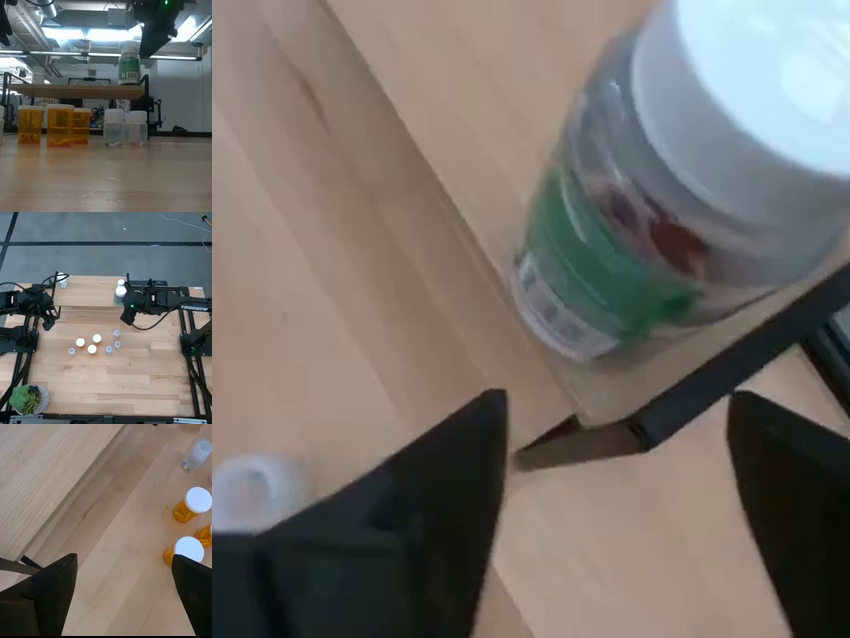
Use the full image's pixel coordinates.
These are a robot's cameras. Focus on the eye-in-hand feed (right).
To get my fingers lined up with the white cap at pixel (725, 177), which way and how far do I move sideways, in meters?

right: 0.016

